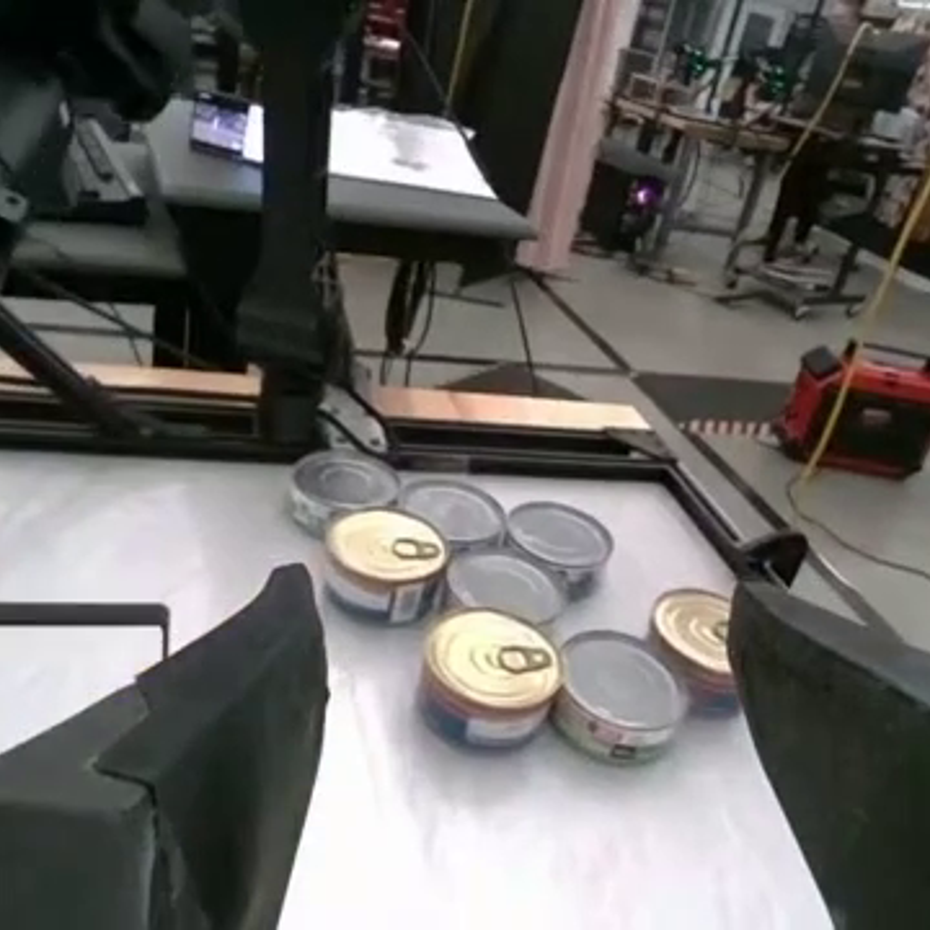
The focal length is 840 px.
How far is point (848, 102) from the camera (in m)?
4.31
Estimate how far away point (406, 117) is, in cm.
133.6
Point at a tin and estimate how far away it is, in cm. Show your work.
Position in the image: (618, 709)
Edges: (561, 690), (686, 707)
Size in the image = sqrt((686 - 561)^2 + (707 - 690)^2) = 126 px
Real size ≈ 7.9 cm
Depth = focal length * real size / size in the image = 840 * 7.9 / 126 = 52.7 cm
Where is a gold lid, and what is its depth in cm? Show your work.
Position in the image: (492, 660)
Edges: (431, 639), (560, 682)
Size in the image = sqrt((560 - 431)^2 + (682 - 639)^2) = 136 px
Real size ≈ 8.1 cm
Depth = focal length * real size / size in the image = 840 * 8.1 / 136 = 50.0 cm
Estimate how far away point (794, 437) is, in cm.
298.7
